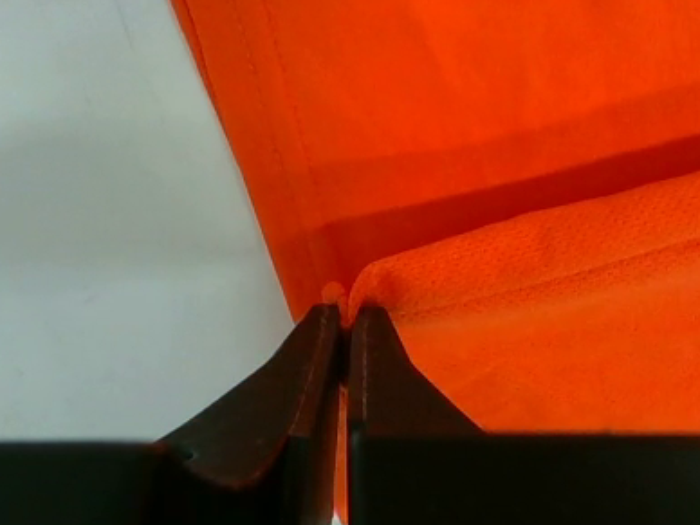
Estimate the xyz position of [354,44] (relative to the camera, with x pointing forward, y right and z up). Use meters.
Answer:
(0.156, 0.001, 0.049)

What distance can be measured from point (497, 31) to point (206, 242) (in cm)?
8.7

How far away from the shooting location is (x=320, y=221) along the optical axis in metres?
0.176

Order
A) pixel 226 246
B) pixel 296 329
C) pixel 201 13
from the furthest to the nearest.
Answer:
pixel 226 246
pixel 201 13
pixel 296 329

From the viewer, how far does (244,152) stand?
16.9 cm

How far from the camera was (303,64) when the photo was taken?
6.27 inches

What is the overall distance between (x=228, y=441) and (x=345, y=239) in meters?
0.101

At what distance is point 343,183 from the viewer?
6.77 inches

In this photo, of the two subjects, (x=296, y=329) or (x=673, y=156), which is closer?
(x=296, y=329)

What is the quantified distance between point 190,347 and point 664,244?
125mm

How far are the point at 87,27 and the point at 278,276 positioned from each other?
0.243 ft

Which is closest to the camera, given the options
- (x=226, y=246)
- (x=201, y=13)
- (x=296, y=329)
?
(x=296, y=329)

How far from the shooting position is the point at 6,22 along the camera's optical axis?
162 mm

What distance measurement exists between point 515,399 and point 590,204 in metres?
0.056

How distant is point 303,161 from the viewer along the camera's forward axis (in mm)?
170

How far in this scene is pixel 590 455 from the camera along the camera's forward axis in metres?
0.034

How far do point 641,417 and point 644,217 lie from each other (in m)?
0.060

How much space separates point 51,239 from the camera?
18.5 cm

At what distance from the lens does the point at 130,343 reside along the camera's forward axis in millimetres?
197

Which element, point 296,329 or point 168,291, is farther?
point 168,291

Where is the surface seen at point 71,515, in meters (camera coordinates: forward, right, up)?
(0.035, -0.014, -0.012)

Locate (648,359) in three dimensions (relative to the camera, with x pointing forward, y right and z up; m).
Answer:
(0.178, 0.077, -0.025)

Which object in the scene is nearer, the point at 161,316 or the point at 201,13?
the point at 201,13
